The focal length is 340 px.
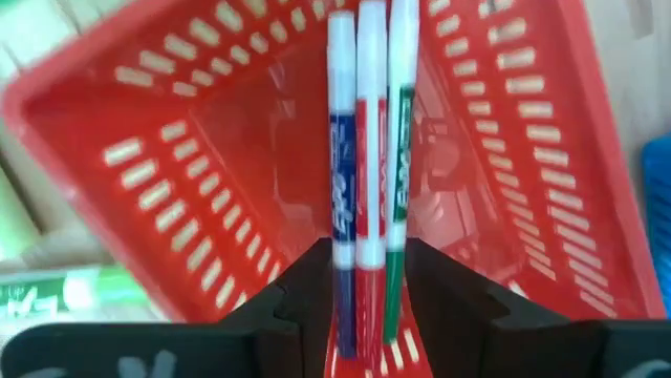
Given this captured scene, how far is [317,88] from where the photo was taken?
0.123 metres

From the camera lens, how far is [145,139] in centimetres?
9.6

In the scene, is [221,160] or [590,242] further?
[221,160]

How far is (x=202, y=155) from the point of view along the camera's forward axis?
0.119m

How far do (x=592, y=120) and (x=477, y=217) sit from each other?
0.072 metres

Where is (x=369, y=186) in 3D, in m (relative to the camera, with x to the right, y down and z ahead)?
(0.011, -0.002, 0.116)

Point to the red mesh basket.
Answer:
(503,158)

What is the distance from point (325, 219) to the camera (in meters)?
0.139

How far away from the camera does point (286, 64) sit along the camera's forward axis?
0.121 meters

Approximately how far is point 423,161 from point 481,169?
2.3 cm

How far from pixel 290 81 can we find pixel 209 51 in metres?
0.034

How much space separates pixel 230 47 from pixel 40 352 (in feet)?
0.281

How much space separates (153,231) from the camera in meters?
0.088

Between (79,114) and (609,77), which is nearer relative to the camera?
(79,114)

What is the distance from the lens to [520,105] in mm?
94

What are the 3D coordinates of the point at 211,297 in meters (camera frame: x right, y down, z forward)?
(-0.037, 0.031, 0.099)

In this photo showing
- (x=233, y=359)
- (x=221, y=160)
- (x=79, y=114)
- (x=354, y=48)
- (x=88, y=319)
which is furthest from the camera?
(x=88, y=319)

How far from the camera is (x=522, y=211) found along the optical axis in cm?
12.0
